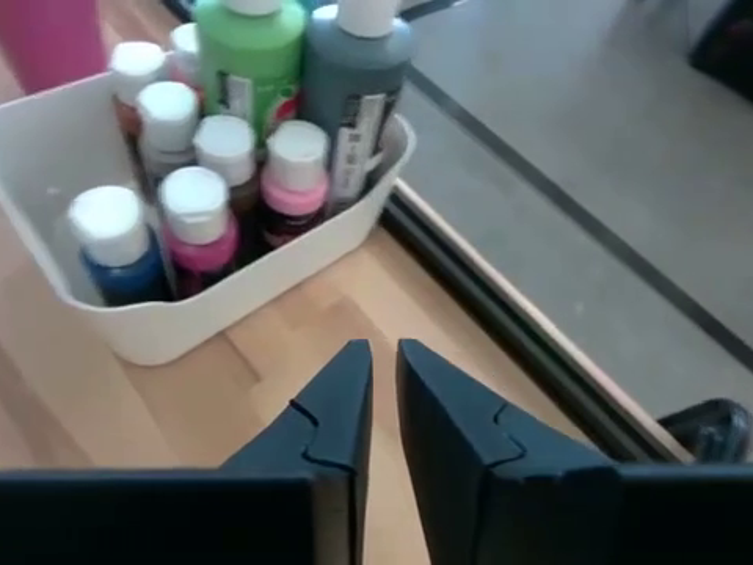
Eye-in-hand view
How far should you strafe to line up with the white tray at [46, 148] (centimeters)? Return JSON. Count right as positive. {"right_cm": -17.6}
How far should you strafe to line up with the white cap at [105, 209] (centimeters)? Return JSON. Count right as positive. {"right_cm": -10.6}
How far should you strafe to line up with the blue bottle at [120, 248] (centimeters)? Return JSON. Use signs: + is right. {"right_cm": -10.0}
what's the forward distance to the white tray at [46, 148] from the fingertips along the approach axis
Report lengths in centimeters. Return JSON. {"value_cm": 19.1}
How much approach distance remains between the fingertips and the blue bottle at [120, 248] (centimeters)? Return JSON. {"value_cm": 9.6}
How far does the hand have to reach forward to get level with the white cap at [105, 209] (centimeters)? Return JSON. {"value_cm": 10.3}
